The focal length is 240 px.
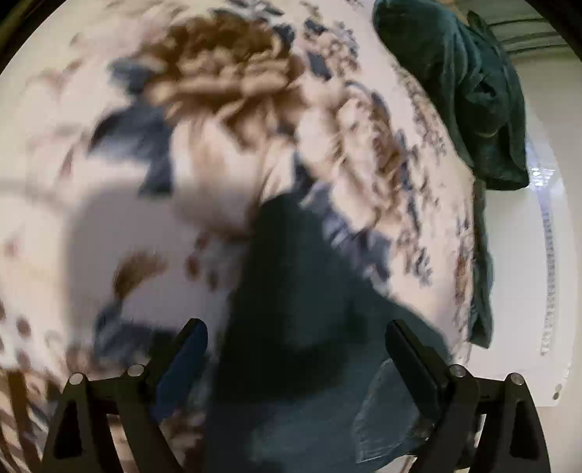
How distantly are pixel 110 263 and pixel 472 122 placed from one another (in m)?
0.716

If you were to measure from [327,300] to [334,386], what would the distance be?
0.236 feet

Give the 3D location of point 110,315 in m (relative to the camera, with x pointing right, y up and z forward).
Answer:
(-0.092, -0.038, 0.090)

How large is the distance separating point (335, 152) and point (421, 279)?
0.708 ft

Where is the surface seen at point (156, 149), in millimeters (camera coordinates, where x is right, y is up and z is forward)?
(-76, 50, 113)

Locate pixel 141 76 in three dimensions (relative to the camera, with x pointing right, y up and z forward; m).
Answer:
(-0.093, 0.103, 0.103)

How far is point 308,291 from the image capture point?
0.524 feet

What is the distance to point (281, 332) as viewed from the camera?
0.474 feet

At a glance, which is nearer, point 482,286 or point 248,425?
point 248,425

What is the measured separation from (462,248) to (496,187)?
0.547 meters

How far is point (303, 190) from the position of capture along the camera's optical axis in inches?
6.96

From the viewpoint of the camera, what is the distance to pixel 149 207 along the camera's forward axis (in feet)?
0.361

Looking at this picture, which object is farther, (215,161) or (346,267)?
(346,267)

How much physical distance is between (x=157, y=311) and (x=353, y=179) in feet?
0.641

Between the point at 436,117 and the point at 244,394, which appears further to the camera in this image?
the point at 436,117

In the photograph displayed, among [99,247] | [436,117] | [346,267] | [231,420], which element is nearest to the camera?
[99,247]

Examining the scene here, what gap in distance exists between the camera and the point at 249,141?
5.95 inches

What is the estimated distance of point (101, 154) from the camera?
0.302 ft

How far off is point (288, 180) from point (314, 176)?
0.028 metres

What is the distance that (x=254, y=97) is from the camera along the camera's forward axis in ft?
0.512

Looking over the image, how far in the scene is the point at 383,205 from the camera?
247 mm

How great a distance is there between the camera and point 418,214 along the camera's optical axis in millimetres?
305

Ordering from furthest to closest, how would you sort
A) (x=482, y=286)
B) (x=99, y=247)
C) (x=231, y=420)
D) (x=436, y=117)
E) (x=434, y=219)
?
(x=482, y=286) > (x=436, y=117) > (x=434, y=219) > (x=231, y=420) > (x=99, y=247)
